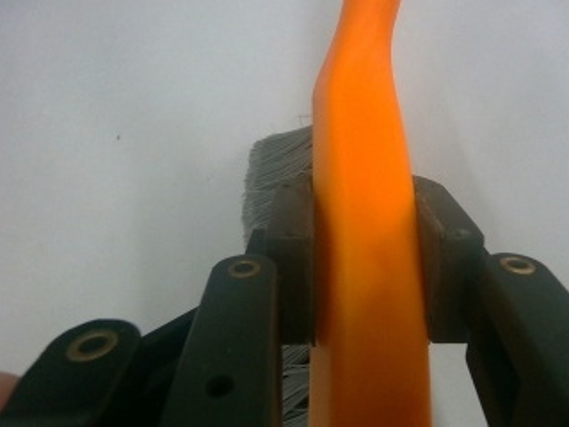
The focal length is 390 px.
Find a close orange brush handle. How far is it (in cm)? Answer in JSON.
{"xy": [368, 354], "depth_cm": 7.6}
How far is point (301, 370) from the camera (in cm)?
11.0
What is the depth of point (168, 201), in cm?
15.5
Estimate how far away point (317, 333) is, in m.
0.082
